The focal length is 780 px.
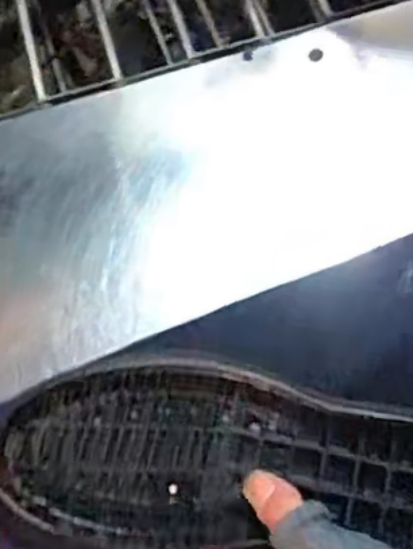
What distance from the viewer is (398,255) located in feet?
1.688

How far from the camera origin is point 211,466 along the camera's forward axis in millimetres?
484

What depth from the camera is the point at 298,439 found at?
477 mm

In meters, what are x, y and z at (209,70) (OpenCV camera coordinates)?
(0.002, -0.167, 0.634)

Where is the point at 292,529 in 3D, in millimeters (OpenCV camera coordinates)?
(46, 131, 427)

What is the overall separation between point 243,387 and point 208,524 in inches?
3.04

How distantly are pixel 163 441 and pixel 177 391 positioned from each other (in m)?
0.029

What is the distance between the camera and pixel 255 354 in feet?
1.630

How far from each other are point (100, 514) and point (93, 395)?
6.6 centimetres

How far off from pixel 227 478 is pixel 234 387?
5.1 cm

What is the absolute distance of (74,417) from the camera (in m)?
0.494

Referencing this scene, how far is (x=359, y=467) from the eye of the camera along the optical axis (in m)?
0.464

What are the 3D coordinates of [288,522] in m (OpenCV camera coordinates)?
(0.044, 0.128, 0.429)

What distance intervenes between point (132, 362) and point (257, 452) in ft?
0.298

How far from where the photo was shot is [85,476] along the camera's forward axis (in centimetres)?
48.8

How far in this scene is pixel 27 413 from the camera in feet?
1.598

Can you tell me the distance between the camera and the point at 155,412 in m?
0.493
